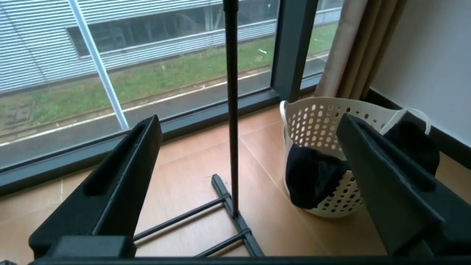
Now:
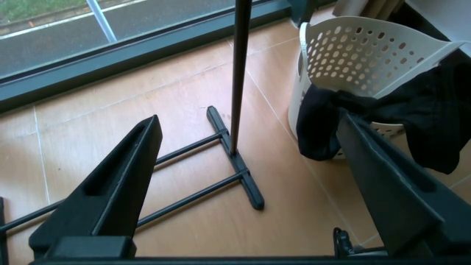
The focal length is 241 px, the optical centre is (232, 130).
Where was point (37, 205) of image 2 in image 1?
out of view
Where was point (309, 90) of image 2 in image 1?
[292, 148]
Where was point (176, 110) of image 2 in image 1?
[184, 180]
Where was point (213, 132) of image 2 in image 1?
[216, 197]
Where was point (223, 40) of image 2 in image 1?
[226, 122]
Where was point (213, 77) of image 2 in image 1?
[217, 151]
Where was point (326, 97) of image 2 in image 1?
[306, 152]
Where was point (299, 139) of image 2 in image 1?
[290, 192]
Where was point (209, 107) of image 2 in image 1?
[213, 175]
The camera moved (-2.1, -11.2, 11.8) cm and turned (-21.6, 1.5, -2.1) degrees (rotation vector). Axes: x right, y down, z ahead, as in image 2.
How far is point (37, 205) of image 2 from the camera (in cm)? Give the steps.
Match in image 1: out of view, so can't triangulate
Estimated depth: about 73.3 cm
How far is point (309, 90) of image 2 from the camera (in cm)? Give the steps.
Match in image 1: (292, 148)
Lens distortion: small
Corrected for the turn = (292, 148) rotated by (21.6, -1.5, 2.1) degrees = (289, 57)
Disparity in y = 57 - 90 = -33 px
Pixels from centre = 57 - 130 = -73 px
Depth = (focal length * move down - pixels from centre * move ahead) / disparity = (241 * (-11.2) - (-73) * 11.8) / (-33) = (-2699.2 - (-861.4)) / (-33) = -1837.8 / (-33) = 55.7 cm
